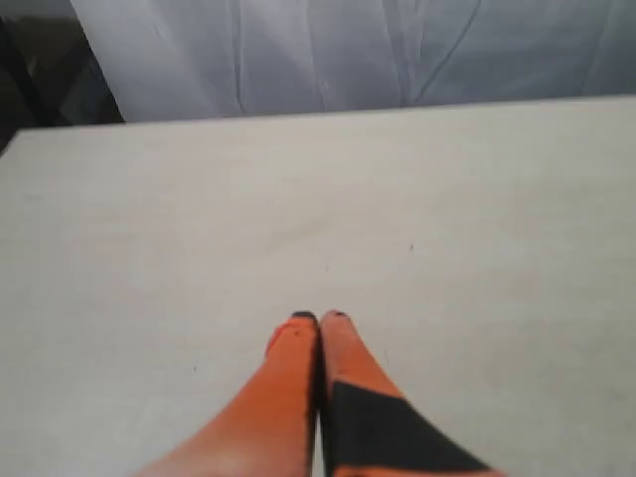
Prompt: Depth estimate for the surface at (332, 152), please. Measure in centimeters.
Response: 58.2

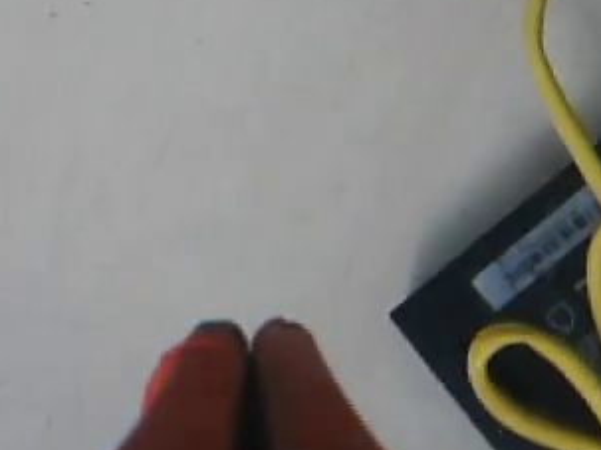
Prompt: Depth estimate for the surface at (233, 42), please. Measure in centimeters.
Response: 28.4

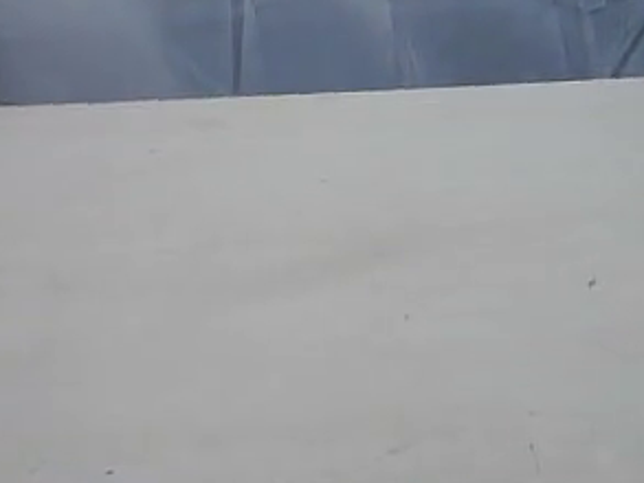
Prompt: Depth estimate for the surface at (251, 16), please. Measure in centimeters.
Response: 80.4

